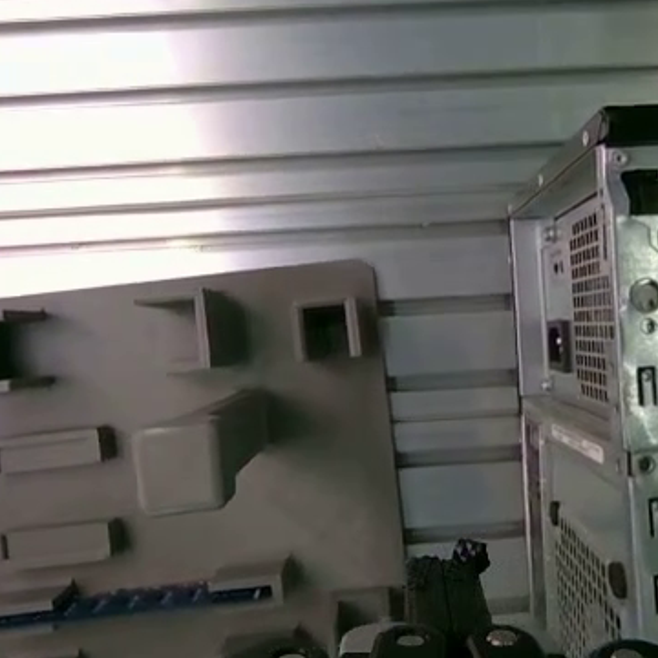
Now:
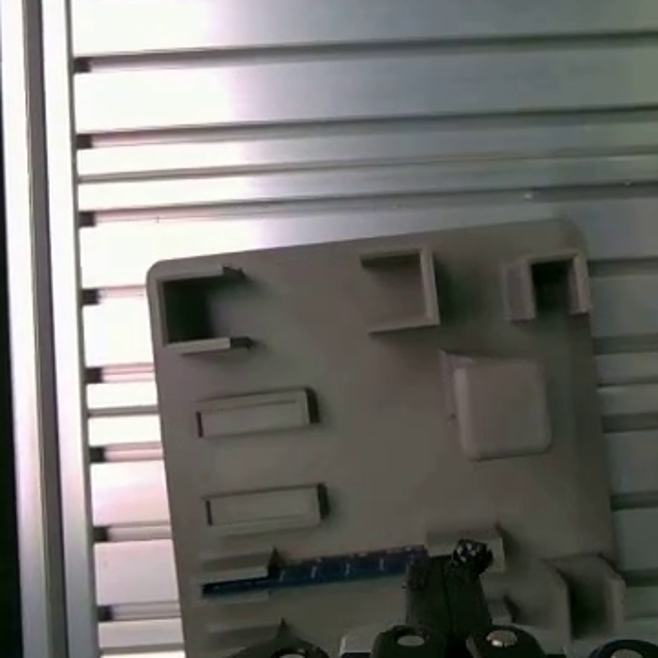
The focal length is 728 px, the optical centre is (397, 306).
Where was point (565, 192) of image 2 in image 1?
[363, 234]
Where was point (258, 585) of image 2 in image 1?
[45, 619]
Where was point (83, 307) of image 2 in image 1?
out of view
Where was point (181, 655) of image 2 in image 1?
out of view
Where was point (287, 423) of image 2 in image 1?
[80, 460]
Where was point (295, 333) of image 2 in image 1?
[94, 372]
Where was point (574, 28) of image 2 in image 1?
[374, 72]
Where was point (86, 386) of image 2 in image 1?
out of view
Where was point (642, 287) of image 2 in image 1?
[438, 327]
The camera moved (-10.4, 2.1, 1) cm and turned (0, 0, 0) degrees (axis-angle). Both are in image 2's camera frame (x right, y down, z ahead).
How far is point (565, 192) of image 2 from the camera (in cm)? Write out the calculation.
Match in image 1: (363, 234)
Lens distortion: small
Corrected for the turn = (363, 234) rotated by (0, 0, 0) degrees = (363, 234)
Shift in x = 363 - 565 = -202 px
Pixels from centre = 363 - 397 = -34 px
Depth = (focal length * move right - pixels from centre * move ahead) / shift = (728 * (-10.4) - (-34) * 1) / (-202) = (-7571.2 - (-34)) / (-202) = -7537.2 / (-202) = 37.3 cm
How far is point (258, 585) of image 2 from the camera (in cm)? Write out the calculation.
Match in image 1: (45, 619)
Lens distortion: small
Corrected for the turn = (45, 619) rotated by (0, 0, 0) degrees = (45, 619)
Shift in x = 45 - 258 = -213 px
Pixels from centre = 45 - 397 = -352 px
Depth = (focal length * move right - pixels from centre * move ahead) / shift = (728 * (-10.4) - (-352) * 1) / (-213) = (-7571.2 - (-352)) / (-213) = -7219.2 / (-213) = 33.9 cm
